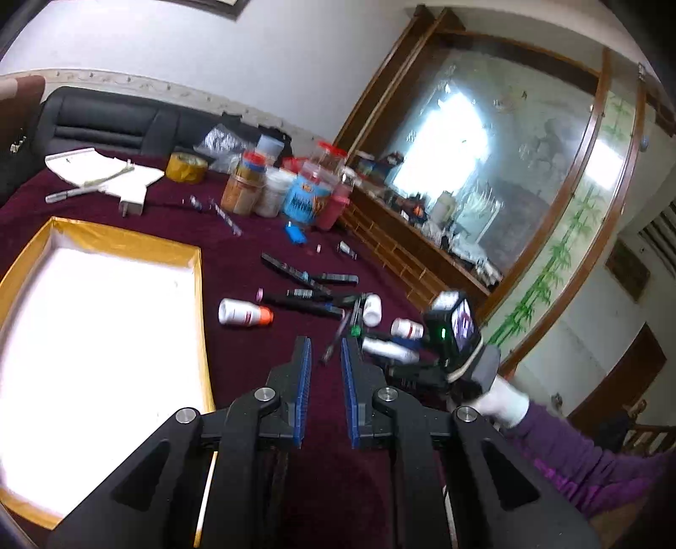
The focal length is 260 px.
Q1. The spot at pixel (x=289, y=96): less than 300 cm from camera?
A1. yes

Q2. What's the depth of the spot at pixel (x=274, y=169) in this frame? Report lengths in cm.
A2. 60 cm

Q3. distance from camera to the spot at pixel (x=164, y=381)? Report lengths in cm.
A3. 19 cm

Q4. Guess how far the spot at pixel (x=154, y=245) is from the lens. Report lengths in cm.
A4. 27 cm

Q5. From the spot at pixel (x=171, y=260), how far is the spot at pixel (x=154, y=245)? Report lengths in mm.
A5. 30 mm

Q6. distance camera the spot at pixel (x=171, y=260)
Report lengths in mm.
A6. 285 mm

